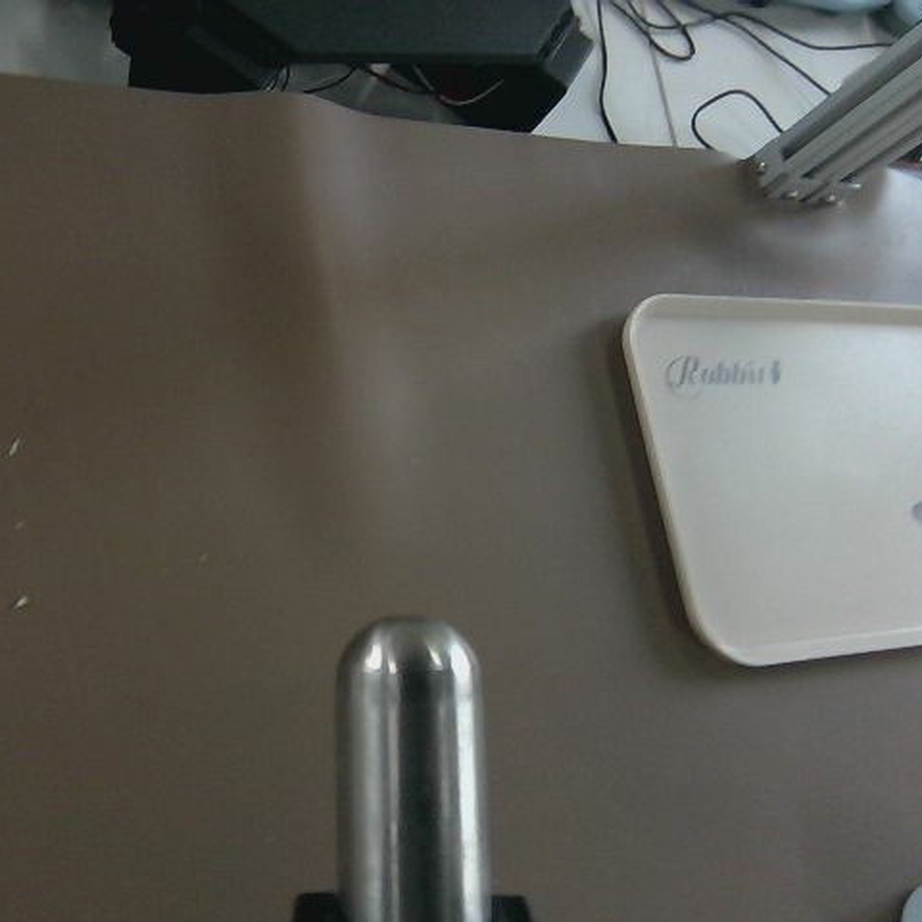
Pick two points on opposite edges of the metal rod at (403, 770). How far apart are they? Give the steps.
Real span ≈ 2.1 cm
Edge pixels: (339, 770), (483, 770)
Span in the image = 483 − 339 = 144 px
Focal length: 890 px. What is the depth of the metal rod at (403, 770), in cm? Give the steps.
Distance = focal length × real span / span in the image = 890 × 2.1 / 144 = 13.0 cm
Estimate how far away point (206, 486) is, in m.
0.393
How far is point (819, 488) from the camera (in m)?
0.510
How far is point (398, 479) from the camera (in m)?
0.426
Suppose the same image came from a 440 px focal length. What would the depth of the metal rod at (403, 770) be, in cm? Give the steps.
Distance = focal length × real span / span in the image = 440 × 2.1 / 144 = 6.4 cm
